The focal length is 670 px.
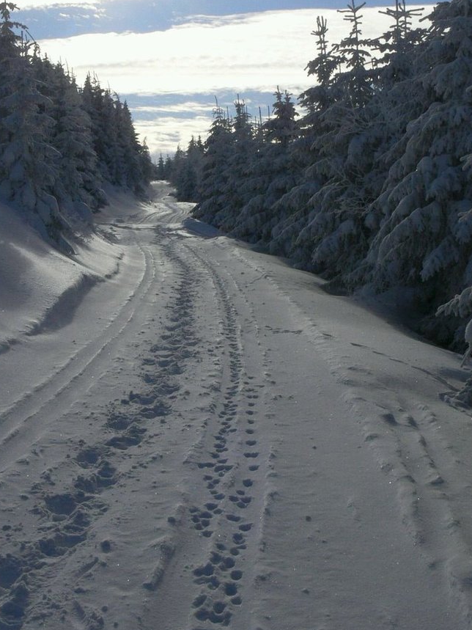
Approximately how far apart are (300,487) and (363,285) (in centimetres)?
1704

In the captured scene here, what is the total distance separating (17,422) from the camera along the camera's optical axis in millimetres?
8544

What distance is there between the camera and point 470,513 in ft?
21.8

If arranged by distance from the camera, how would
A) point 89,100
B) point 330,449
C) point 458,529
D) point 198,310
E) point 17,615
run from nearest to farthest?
point 17,615
point 458,529
point 330,449
point 198,310
point 89,100

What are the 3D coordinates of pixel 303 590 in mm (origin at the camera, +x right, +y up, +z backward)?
(527, -2169, -5299)

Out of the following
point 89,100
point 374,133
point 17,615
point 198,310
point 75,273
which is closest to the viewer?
point 17,615

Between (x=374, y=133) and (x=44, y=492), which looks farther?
(x=374, y=133)

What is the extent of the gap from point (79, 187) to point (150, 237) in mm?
5360

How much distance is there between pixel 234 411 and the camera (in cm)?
924

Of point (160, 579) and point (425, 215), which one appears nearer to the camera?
point (160, 579)

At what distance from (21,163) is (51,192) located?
6.08 metres

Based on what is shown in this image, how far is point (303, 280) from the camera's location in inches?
1014

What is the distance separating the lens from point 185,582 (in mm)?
5355

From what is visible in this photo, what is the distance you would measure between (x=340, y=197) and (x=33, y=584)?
872 inches

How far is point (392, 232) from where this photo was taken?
58.1 feet

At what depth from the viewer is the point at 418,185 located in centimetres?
1755

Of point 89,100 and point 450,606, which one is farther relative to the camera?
point 89,100

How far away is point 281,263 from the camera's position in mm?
31448

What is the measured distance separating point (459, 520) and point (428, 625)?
68.4 inches

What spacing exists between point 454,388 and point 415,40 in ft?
54.1

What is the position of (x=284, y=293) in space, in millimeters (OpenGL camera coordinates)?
(1411, 630, -19770)

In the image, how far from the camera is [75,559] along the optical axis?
5.63 m

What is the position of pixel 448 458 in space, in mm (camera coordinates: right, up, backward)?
(2487, -1692, -8063)
